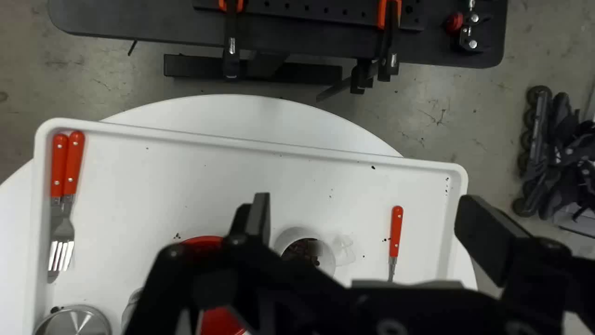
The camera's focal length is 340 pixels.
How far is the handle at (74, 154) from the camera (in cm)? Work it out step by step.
Physical span ≈ 9.0 cm
Edge pixels: (70, 194), (77, 130)
Apparent span = sqrt((77 - 70)^2 + (194 - 130)^2) = 64 px
Distance from the camera = focal length * physical span / apparent span = 340 * 9.0 / 64 = 47.8 cm
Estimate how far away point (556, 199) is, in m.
1.435
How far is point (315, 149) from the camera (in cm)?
53.6
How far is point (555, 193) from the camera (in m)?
1.440
